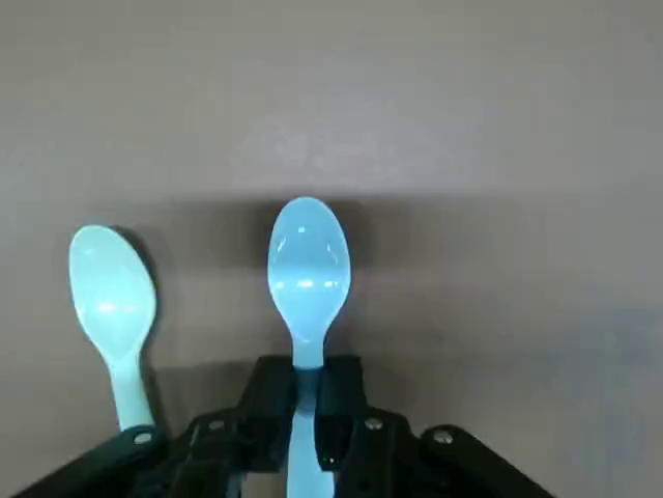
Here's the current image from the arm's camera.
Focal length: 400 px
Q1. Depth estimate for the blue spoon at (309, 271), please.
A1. Around 14.6 cm.

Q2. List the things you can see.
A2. Two light blue plastic spoons, a black gripper and a plain greyish-brown surface are in view.

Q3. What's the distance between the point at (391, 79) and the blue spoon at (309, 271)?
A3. Around 8.0 cm.

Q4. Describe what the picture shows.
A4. A black gripper holds a pale blue plastic spoon by its handle, with a similar spoon to the left, over a plain greyish-brown surface.

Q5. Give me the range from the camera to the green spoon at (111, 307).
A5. Around 16.0 cm.

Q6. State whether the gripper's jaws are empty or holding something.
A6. Holding something

